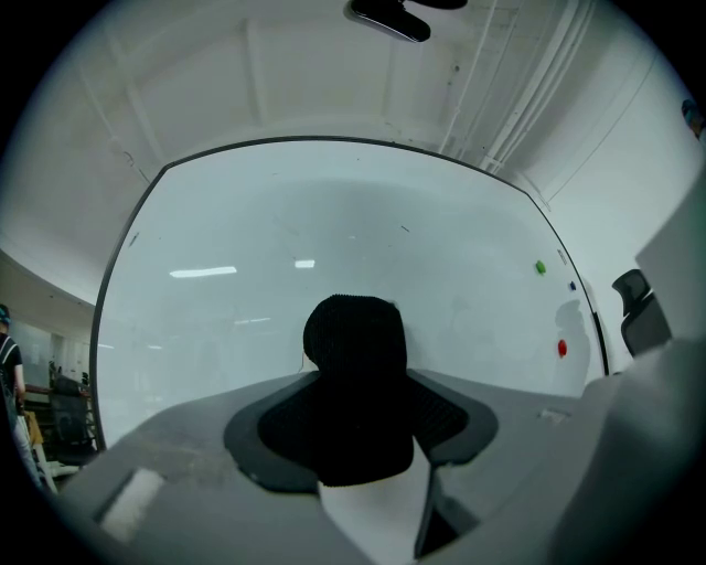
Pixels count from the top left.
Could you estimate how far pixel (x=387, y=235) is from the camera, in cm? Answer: 17.8 cm
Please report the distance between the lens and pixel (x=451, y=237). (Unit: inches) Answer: 7.9 in
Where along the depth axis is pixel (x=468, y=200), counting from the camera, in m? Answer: 0.269 m
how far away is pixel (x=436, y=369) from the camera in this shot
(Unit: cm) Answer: 12.5 cm
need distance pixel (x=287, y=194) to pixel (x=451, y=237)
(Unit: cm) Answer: 21.9 cm
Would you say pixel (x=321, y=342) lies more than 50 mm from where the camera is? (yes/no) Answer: yes
